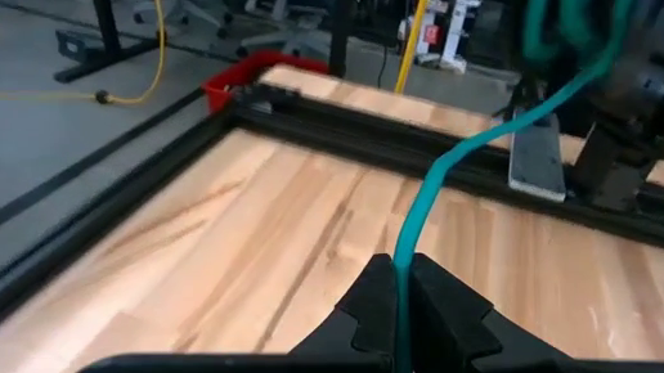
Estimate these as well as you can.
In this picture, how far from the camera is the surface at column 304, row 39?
Roughly 266.3 centimetres
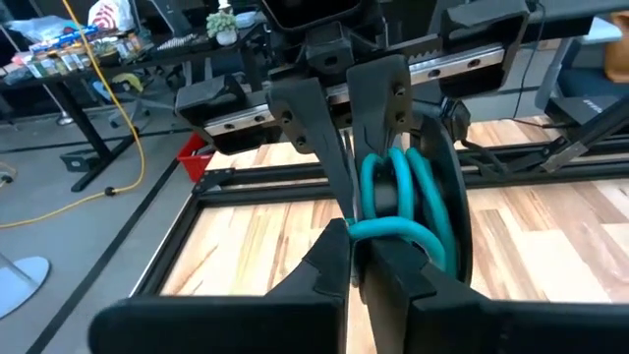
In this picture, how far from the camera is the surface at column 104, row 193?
Roughly 217.1 centimetres
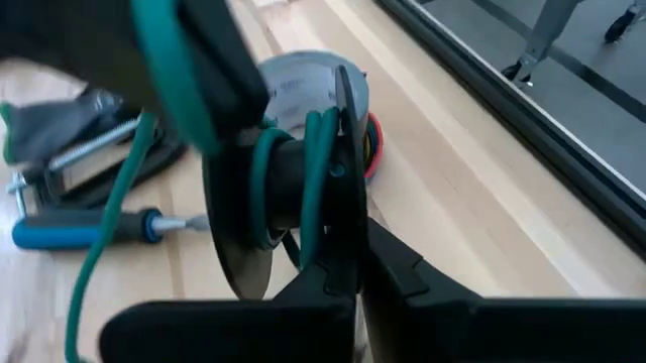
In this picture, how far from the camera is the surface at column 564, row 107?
Roughly 125.9 centimetres
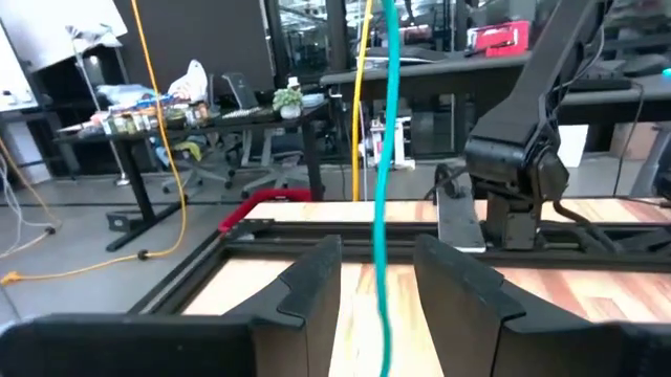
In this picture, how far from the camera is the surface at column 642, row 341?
Roughly 3.3 centimetres
